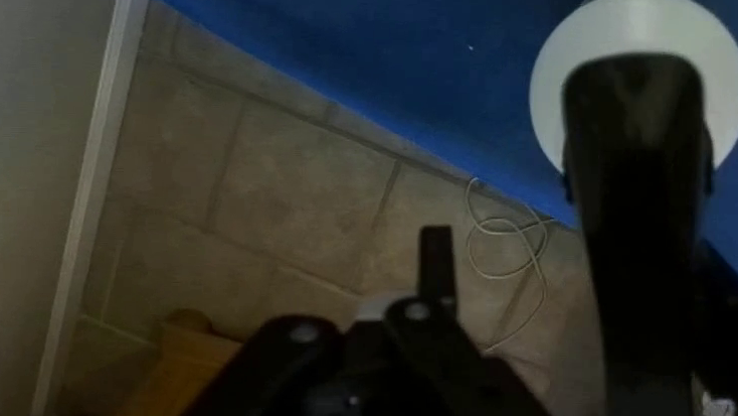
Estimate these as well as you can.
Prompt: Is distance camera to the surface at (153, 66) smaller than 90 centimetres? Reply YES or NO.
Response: NO

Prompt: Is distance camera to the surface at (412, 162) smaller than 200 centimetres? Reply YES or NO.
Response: YES

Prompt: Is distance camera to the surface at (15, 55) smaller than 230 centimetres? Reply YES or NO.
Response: YES

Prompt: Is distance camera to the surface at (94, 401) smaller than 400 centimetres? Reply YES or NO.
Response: YES

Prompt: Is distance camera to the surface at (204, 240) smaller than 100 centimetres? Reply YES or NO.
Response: NO

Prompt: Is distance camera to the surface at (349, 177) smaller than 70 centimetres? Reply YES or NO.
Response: NO

